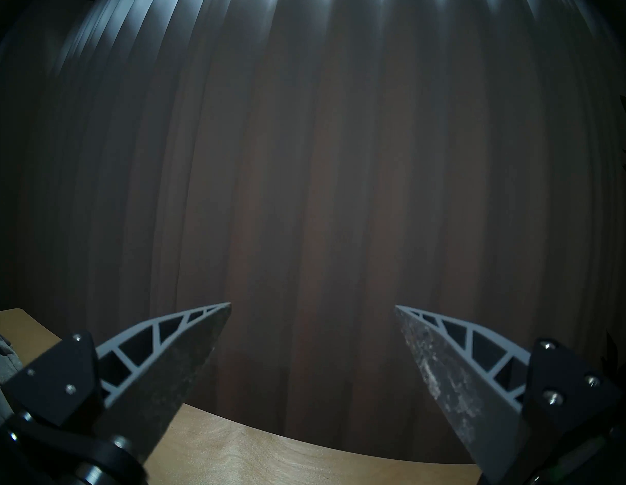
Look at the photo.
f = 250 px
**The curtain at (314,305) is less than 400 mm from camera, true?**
Nope.

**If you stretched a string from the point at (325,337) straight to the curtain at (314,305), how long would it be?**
110 mm.

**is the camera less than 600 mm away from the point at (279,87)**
Nope.

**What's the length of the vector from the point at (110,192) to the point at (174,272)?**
522 mm.

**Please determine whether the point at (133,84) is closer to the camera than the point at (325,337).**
Nope.

